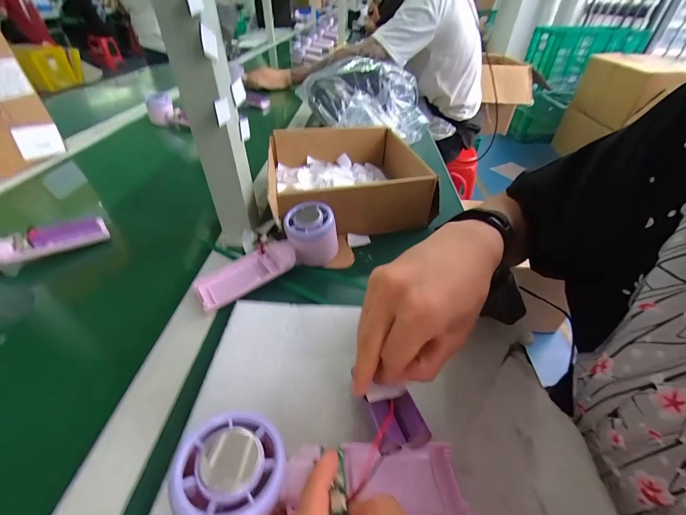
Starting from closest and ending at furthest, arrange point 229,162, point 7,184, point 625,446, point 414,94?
point 625,446 → point 229,162 → point 7,184 → point 414,94

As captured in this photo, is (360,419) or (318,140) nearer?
(360,419)

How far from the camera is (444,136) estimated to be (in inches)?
46.55

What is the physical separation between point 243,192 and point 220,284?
0.122 meters

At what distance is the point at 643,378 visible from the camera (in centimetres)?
19.1

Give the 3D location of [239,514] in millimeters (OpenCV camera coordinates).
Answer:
(-48, 119, 141)

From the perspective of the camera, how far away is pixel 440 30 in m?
0.981

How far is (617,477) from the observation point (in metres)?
0.200

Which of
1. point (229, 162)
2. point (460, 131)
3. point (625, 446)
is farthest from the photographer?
point (460, 131)

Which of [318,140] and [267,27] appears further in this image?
[267,27]

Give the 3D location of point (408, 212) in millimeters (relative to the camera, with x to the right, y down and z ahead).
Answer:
(87, -60, 399)

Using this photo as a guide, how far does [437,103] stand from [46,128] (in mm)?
1134

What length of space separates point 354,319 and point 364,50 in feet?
3.145

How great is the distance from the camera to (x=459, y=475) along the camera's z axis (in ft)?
0.660

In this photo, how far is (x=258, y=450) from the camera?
165 millimetres

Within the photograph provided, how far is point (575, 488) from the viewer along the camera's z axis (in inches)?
7.71

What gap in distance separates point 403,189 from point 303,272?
0.158 meters

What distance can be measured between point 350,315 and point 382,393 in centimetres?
9.1

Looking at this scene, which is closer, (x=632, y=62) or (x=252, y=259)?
(x=252, y=259)

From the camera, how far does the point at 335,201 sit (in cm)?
36.0

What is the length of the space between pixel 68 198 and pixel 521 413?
0.817 m

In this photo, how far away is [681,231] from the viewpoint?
0.179 metres

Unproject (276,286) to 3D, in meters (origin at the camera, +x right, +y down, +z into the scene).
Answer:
(-0.072, 0.032, 0.331)
